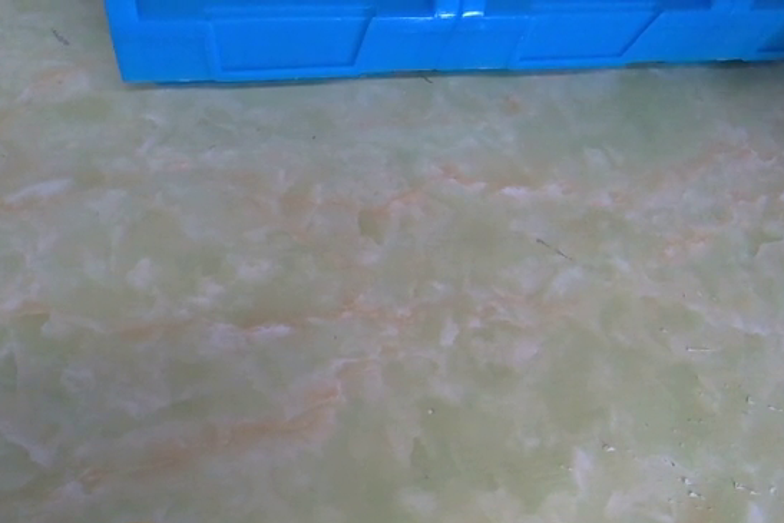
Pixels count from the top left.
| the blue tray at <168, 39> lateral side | Left |
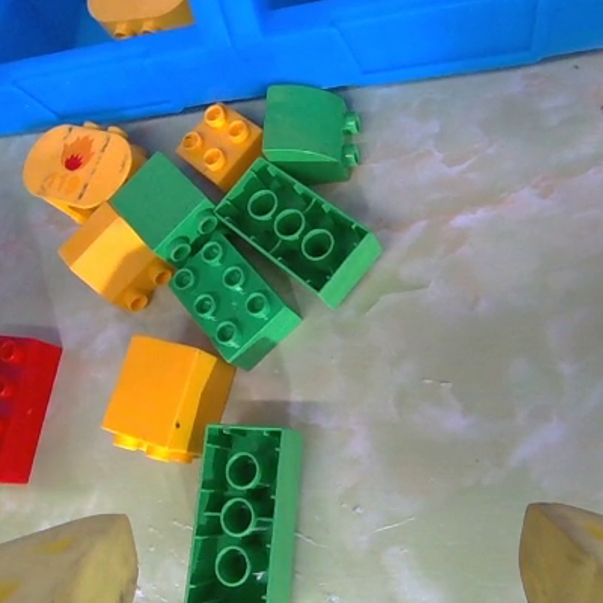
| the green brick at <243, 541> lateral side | Left |
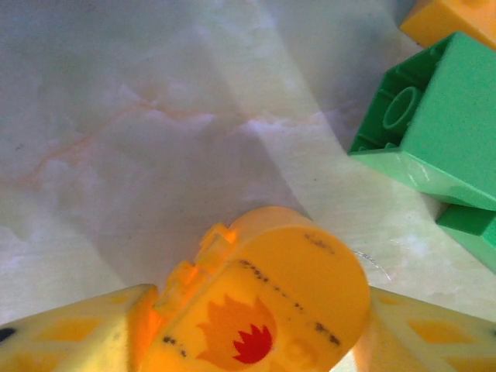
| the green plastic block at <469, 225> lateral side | Right |
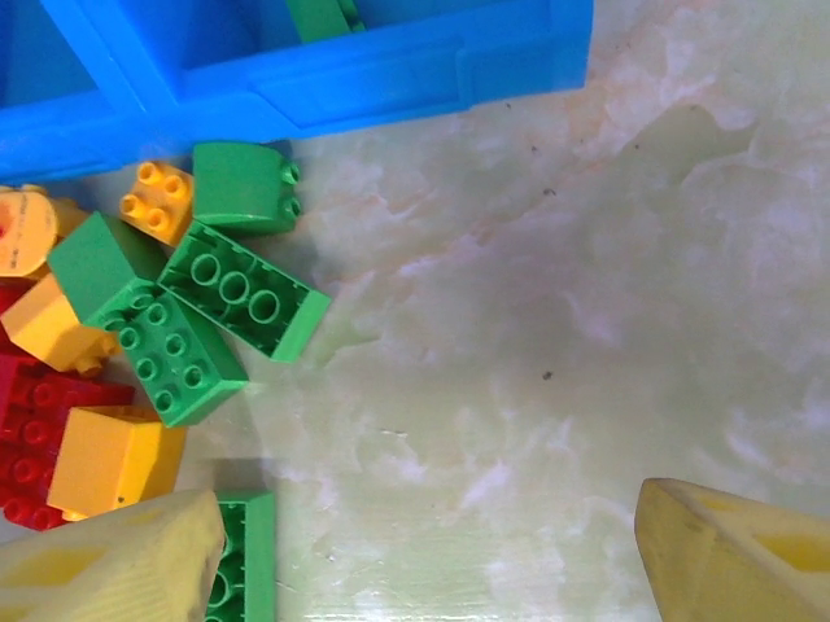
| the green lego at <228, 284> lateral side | Left |
